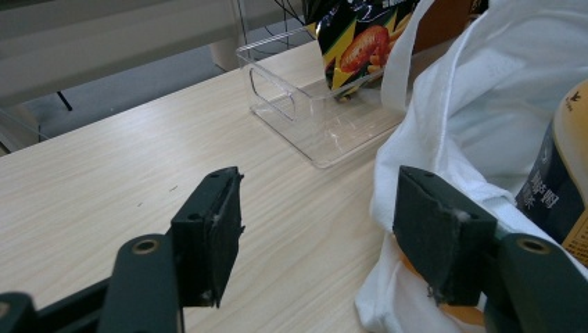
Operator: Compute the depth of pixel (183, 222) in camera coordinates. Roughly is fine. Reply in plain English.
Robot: It's 69 millimetres away.
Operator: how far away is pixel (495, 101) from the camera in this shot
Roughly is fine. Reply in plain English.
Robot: Estimated at 276 millimetres.
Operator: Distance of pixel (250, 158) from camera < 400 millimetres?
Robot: Yes.
